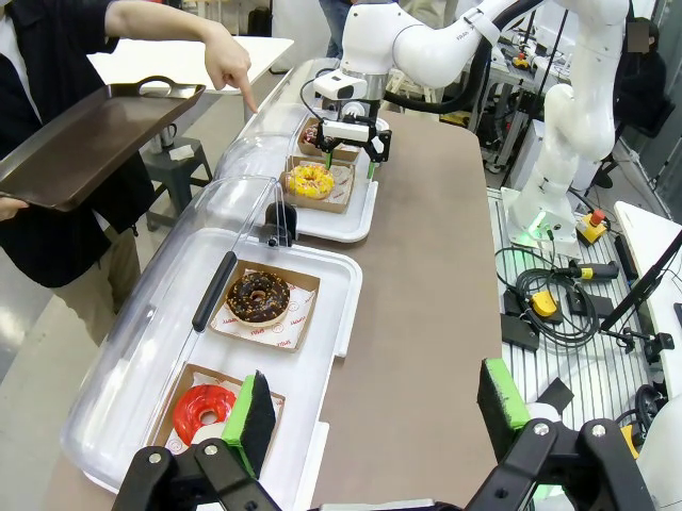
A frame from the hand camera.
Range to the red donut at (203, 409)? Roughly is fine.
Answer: 44 cm.
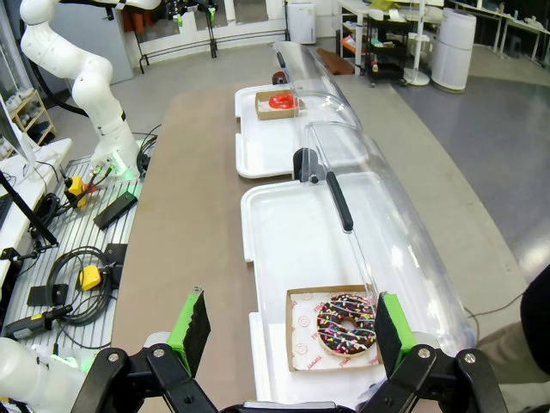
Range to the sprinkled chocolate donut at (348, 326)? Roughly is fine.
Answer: 42 cm.
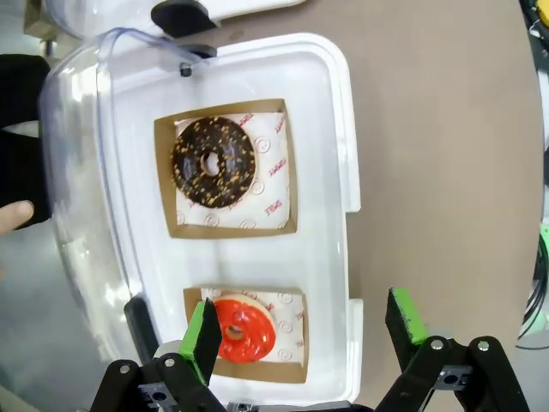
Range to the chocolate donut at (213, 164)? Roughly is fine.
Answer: 31 cm.
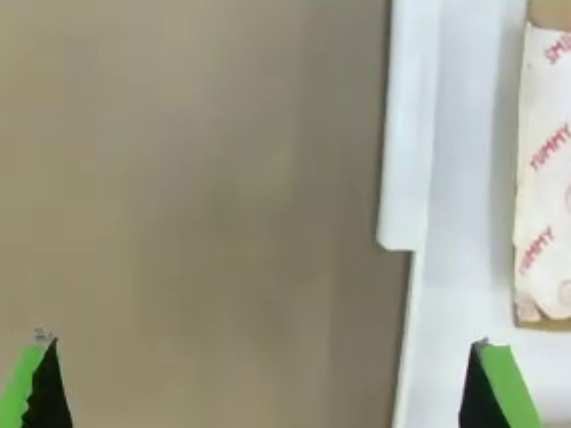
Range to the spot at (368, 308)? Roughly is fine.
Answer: 32 cm.
